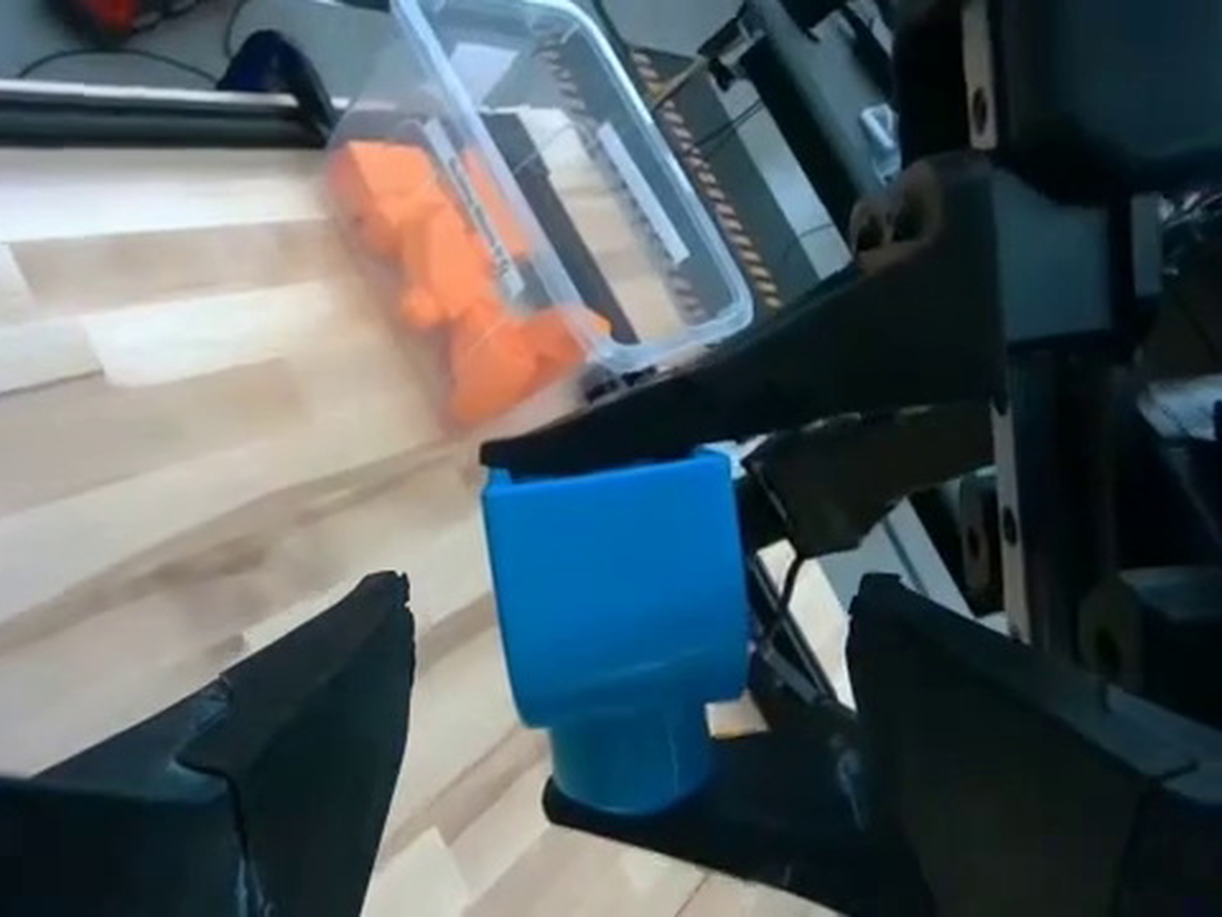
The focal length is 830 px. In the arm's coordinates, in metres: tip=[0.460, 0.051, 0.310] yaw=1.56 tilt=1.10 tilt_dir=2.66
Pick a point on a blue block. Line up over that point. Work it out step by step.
Blue block: at (612, 617)
Going straight down, the gripper lands at: (635, 610)
Offset right in the picture ≈ -0.007 m
Offset up in the picture ≈ -0.003 m
Picture right, in the arm's axes = (cos(yaw), sin(yaw)) = (cos(1.56), sin(1.56)) = (0.011, 1.000)
Picture up, in the arm's axes = (-sin(yaw), cos(yaw)) = (-1.000, 0.011)
Move = offset right * picture right + offset up * picture up = -0.007 * (0.011, 1.000) + (-0.003) * (-1.000, 0.011) = (0.003, -0.007) m
New position = tip + move = (0.460, 0.051) + (0.003, -0.007) = (0.463, 0.044) m
Distance to move = sqrt(0.003^2 + (-0.007)^2) = 0.008 m
Lined up already (within 0.02 m)? 0.008 < 0.02, so yes
